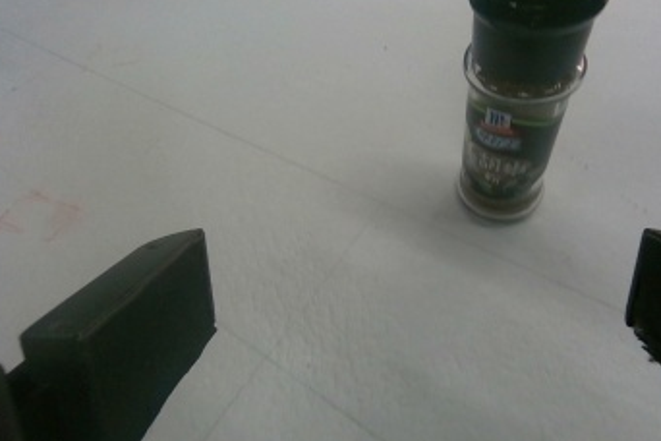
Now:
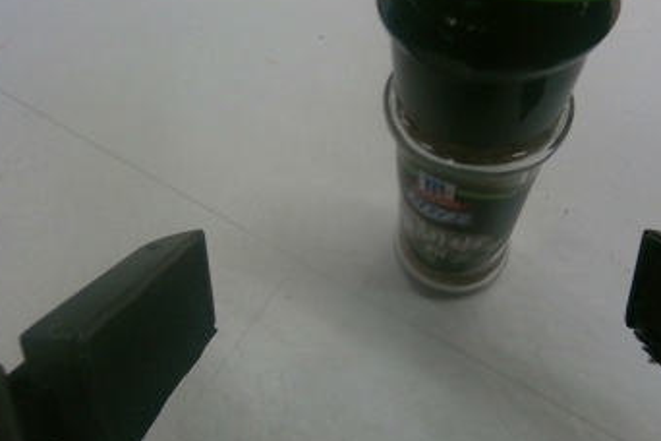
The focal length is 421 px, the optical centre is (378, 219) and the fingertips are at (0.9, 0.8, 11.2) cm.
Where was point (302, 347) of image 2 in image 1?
[390, 260]
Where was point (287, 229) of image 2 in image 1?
[371, 182]
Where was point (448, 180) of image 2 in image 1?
[506, 111]
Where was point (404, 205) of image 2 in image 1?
[470, 145]
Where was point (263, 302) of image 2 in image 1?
[358, 231]
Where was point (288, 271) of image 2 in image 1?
[375, 210]
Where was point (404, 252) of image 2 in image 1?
[465, 190]
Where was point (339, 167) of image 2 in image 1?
[408, 138]
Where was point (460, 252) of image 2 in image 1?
[510, 177]
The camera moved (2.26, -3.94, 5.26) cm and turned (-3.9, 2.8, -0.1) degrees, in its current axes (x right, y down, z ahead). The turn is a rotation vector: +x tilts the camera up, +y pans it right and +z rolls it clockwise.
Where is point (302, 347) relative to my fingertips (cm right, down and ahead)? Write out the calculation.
Match in image 1: (390, 260)
Lens distortion: small
Corrected for the turn = (390, 260) rotated by (3.9, -2.8, 0.1) degrees = (369, 231)
Disparity in y = 231 - 347 = -116 px
Pixels from centre = 231 - 219 = 12 px
Depth = (focal length * move down - pixels from centre * move ahead) / disparity = (421 * (-3.94) - 12 * 5.26) / (-116) = (-1658.74 - 63.12) / (-116) = -1721.86 / (-116) = 14.8 cm
Right of the camera = (x - centre x) * depth / focal length = (302 - 378) * 14.8 / 421 = -2.7 cm
Down from the camera = (y - centre y) * depth / focal length = (347 - 219) * 14.8 / 421 = 4.5 cm
From the fingertips = (right, down, depth) - fingertips = (-2.7, 4.5, 14.8) - (0.9, 0.8, 11.2) = (-3.6, 3.7, 3.6) cm
If I closed now, would that point be between the fingertips? no
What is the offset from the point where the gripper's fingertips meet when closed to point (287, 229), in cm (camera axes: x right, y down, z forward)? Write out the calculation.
Match in image 1: (371, 182)
Lens distortion: small
Corrected for the turn = (371, 182) rotated by (3.9, -2.8, 0.1) degrees = (350, 153)
Disparity in y = 153 - 229 = -76 px
Pixels from centre = 153 - 219 = -66 px
Depth = (focal length * move down - pixels from centre * move ahead) / disparity = (421 * (-3.94) - (-66) * 5.26) / (-76) = (-1658.74 - (-347.16)) / (-76) = -1311.58 / (-76) = 17.3 cm
Right of the camera = (x - centre x) * depth / focal length = (287 - 378) * 17.3 / 421 = -3.7 cm
Down from the camera = (y - centre y) * depth / focal length = (229 - 219) * 17.3 / 421 = 0.4 cm
From the fingertips = (right, down, depth) - fingertips = (-3.7, 0.4, 17.3) - (0.9, 0.8, 11.2) = (-4.6, -0.4, 6.1) cm
If I closed now, would that point be between the fingertips? no
